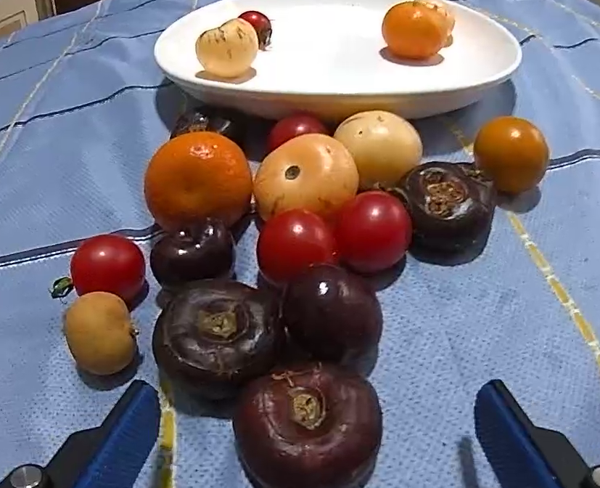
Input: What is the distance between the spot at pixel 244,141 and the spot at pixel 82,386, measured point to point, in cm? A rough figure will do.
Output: 15
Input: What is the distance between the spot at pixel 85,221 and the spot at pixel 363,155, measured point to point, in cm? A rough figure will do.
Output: 14
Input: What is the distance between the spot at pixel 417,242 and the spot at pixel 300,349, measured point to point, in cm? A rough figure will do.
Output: 8
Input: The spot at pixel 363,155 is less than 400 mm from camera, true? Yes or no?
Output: Yes
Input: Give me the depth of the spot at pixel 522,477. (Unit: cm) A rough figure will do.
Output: 8
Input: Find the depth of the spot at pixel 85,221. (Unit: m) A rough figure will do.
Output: 0.21
